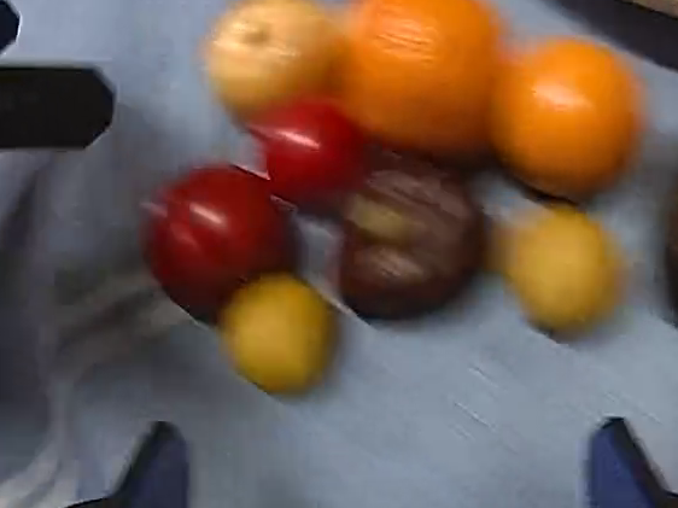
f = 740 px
(1) Seen from the camera, does reaching the yellow-green round fruit at (278,330) from its left put the hand between the orange fruit at (418,41) and the yellow-green round fruit at (278,330)?
[A] yes [B] no
Solution: [B] no
(2) Suppose the image is a map with north at the top. Is the yellow-green round fruit at (278,330) north of the orange fruit at (418,41)?
[A] no [B] yes
Solution: [A] no
(3) Sweeping the yellow-green round fruit at (278,330) closer to the orange fruit at (418,41): fingers go on which side of the yellow-green round fruit at (278,330), right or left, in the camera view?
[A] right [B] left
Solution: [B] left
